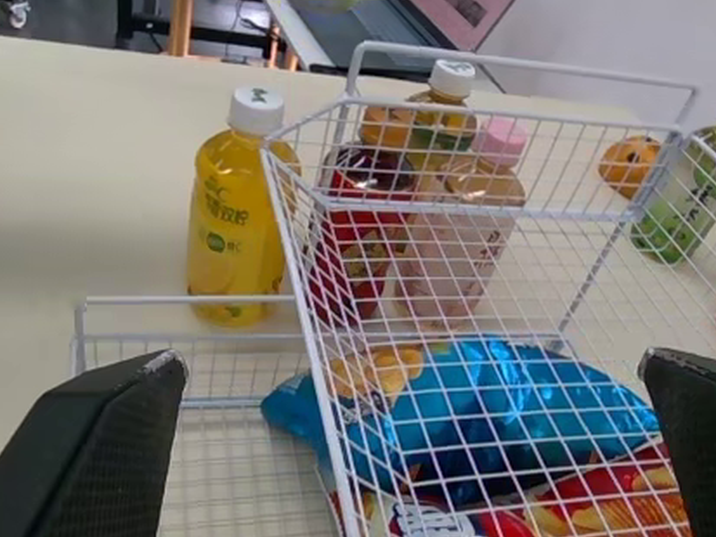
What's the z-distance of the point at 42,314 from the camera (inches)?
about 16.5 inches

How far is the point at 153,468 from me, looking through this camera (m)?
about 0.086 meters

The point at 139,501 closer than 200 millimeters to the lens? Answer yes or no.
yes

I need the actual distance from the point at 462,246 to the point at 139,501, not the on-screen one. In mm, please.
about 360 millimeters

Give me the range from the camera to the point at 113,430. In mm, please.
about 73 millimeters

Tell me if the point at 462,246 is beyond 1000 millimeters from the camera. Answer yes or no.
no

